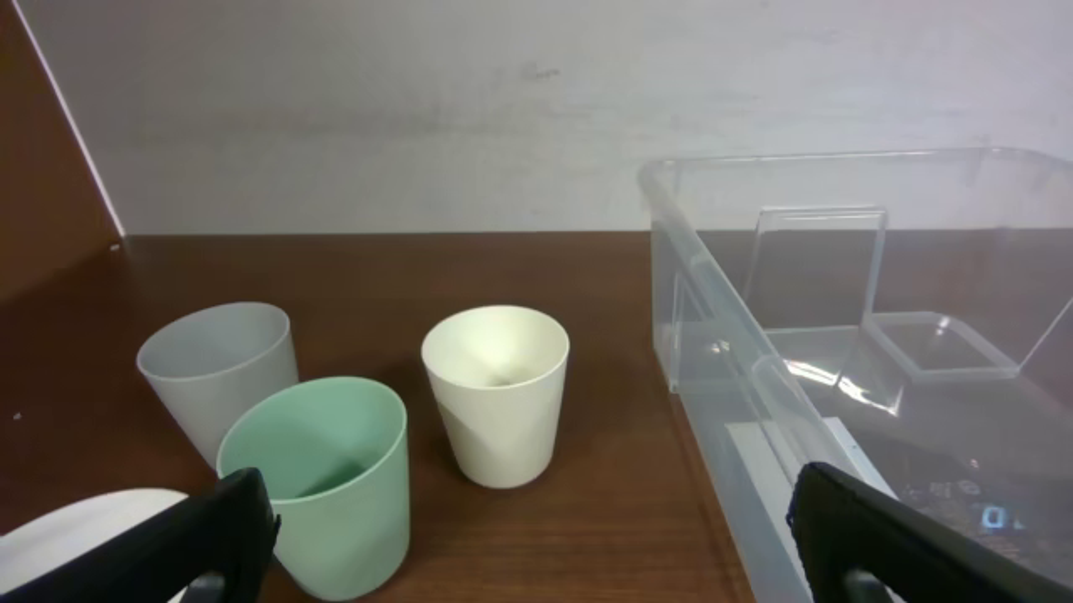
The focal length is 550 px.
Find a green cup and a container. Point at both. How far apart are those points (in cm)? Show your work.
Green cup: at (322, 436), depth ≈ 27.7 cm
Container: at (862, 270), depth ≈ 41.6 cm
Difference across the image ≈ 37.1 cm
Depth difference = 41.6 - 27.7 = 13.9 cm
Straight-line distance = sqrt(difference across the image^2 + depth difference^2) = sqrt(37.1^2 + 13.9^2) = 39.6 cm
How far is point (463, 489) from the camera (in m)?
0.314
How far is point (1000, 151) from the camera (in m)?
0.375
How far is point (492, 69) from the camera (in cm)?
55.3
